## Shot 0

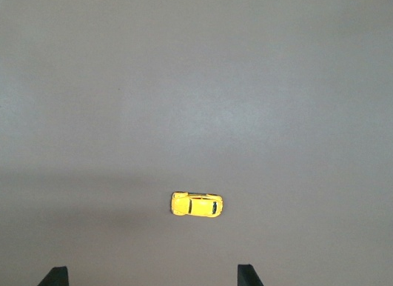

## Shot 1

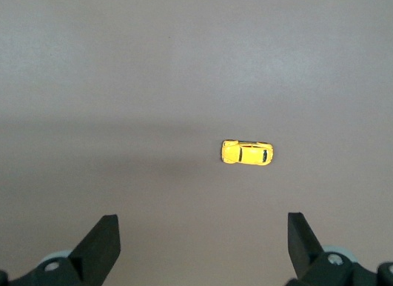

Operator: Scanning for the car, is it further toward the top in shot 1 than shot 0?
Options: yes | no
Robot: yes
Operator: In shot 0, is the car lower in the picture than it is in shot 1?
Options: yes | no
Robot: yes
